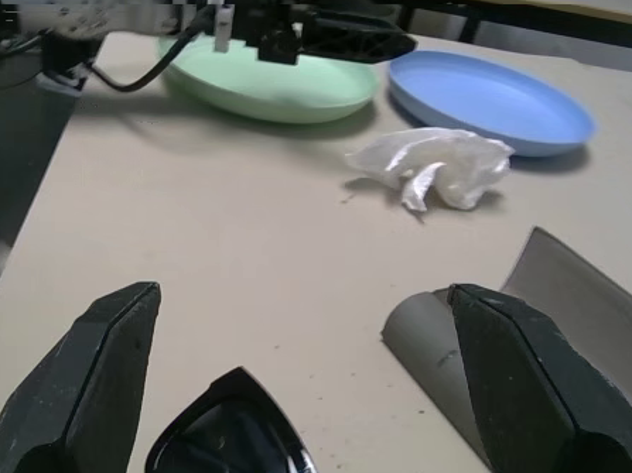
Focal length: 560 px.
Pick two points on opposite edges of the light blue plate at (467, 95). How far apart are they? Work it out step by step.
True size: about 18.2 cm
Endpoints: (388, 70), (590, 136)
Size in pixels = sqrt((590 - 388)^2 + (136 - 70)^2) = 213 px
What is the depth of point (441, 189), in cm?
37.0
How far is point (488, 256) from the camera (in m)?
0.340
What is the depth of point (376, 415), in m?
0.229
